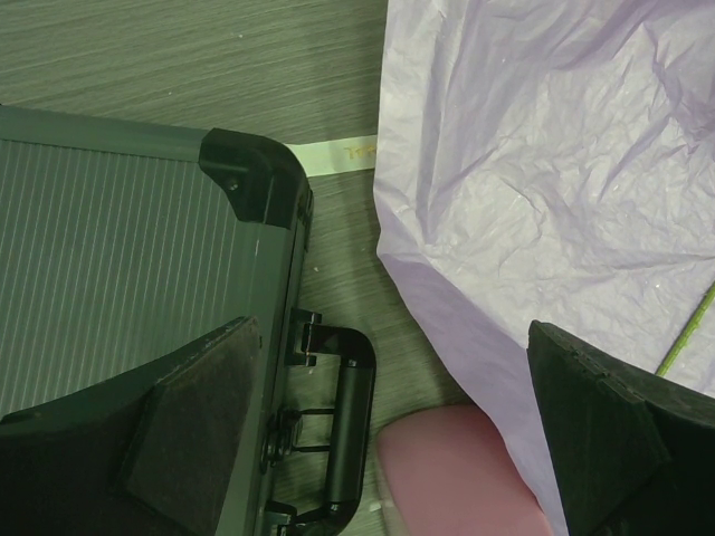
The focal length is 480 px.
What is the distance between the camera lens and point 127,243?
0.253 meters

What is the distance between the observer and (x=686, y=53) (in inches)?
13.28

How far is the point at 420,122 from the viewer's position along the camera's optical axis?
0.303 m

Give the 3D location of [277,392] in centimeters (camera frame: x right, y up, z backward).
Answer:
(-4.6, -7.3, -28.8)

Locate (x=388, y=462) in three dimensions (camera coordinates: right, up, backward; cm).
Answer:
(1.9, -11.6, -28.5)

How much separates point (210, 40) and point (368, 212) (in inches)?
6.97

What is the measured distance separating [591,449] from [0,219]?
0.285 metres

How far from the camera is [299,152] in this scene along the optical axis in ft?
1.192

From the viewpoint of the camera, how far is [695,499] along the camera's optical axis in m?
0.062

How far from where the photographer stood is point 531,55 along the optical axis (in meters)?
0.307

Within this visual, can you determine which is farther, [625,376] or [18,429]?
[625,376]

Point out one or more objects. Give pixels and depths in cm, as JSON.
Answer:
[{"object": "black case", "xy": [95, 246], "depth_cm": 25.4}]

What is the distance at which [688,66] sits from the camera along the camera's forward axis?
1.124ft

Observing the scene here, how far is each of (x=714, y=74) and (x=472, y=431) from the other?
0.335 metres

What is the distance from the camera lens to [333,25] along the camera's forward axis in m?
0.374

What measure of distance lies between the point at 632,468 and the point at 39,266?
0.891ft

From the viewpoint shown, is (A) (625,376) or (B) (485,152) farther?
(B) (485,152)

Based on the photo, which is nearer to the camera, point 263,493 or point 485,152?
point 263,493
